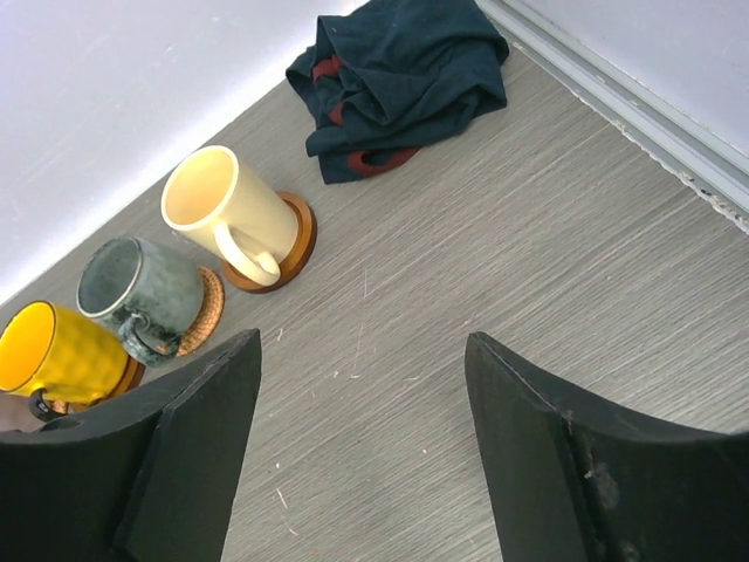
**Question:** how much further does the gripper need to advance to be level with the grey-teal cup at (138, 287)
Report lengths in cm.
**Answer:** approx. 16.5 cm

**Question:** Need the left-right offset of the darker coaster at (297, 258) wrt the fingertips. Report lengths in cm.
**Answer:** left 6.4 cm

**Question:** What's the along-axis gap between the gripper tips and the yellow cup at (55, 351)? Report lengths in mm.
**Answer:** approx. 133 mm

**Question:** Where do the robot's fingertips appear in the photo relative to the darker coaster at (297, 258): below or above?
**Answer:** below

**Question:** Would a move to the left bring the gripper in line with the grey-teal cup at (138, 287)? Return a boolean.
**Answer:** true

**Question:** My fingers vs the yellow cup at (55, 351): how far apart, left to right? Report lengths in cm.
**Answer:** left 27.6 cm

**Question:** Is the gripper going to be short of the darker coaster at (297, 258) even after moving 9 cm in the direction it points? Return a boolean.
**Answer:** true

